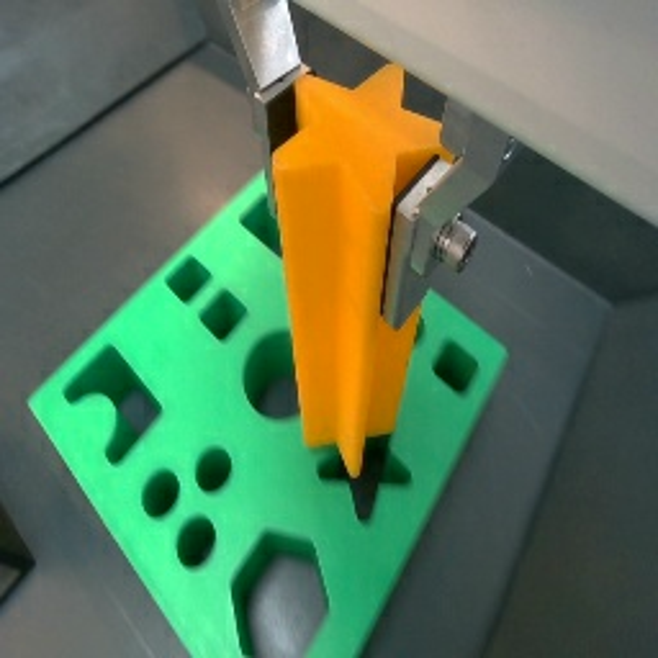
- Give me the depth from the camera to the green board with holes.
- approximately 252 millimeters
